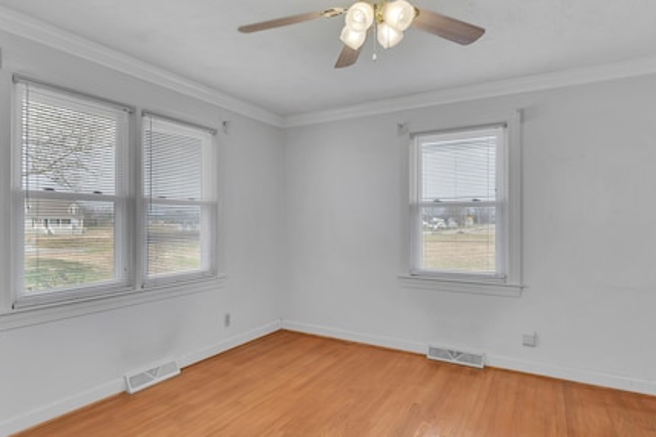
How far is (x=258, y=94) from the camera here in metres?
4.13

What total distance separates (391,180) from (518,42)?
5.77 feet

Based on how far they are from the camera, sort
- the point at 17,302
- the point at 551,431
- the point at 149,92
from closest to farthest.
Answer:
the point at 17,302 < the point at 551,431 < the point at 149,92

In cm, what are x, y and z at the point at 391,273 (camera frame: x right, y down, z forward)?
(65, 60, 446)

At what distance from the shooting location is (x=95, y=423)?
8.40 feet

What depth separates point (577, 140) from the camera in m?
3.73

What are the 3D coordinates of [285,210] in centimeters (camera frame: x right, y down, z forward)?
(-55, -9, 509)

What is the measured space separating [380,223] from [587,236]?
1821 millimetres

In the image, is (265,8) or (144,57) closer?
(265,8)

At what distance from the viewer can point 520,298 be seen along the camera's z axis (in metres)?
3.89

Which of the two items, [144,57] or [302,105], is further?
[302,105]

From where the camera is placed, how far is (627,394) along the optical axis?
347 cm

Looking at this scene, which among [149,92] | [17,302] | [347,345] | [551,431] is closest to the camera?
[17,302]

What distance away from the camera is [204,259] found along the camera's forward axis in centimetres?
397

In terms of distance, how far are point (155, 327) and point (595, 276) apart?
374 centimetres

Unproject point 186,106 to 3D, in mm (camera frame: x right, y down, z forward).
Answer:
(-1336, -1041, 3707)

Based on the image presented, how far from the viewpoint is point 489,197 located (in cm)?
404

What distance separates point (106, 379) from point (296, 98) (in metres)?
3.15

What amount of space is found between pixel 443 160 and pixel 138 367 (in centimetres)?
342

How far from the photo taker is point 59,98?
265 centimetres

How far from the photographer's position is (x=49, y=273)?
2596mm

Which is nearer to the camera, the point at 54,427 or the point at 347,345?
the point at 54,427

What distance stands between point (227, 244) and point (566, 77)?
3448 mm
